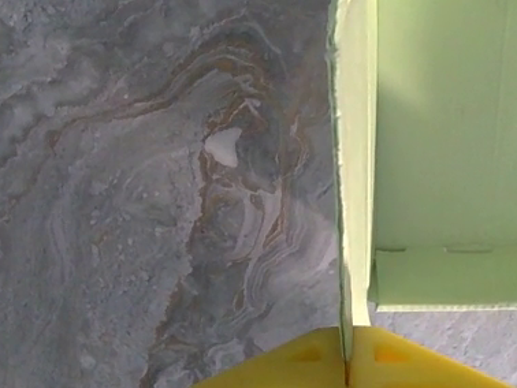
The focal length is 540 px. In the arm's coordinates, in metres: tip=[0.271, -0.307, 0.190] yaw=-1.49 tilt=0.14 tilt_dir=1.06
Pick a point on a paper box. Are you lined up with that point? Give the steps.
Paper box: pixel (495, 118)
Where the gripper would land: (387, 102)
Offset right in the picture ≈ 0.051 m
Offset up in the picture ≈ -0.007 m
Picture right, in the arm's axes = (cos(yaw), sin(yaw)) = (cos(-1.49), sin(-1.49)) = (0.081, -0.997)
Picture up, in the arm's axes = (-sin(yaw), cos(yaw)) = (0.997, 0.081)
Move = offset right · picture right + offset up · picture up = 0.051 · (0.081, -0.997) + (-0.007) · (0.997, 0.081) = (-0.003, -0.051) m
Goal = tip + move = (0.271, -0.307) + (-0.003, -0.051) = (0.268, -0.358) m
Distance to move = √((-0.003)² + (-0.051)²) = 0.051 m
Lined up (within 0.02 m)? 0.051 ≥ 0.02, so no
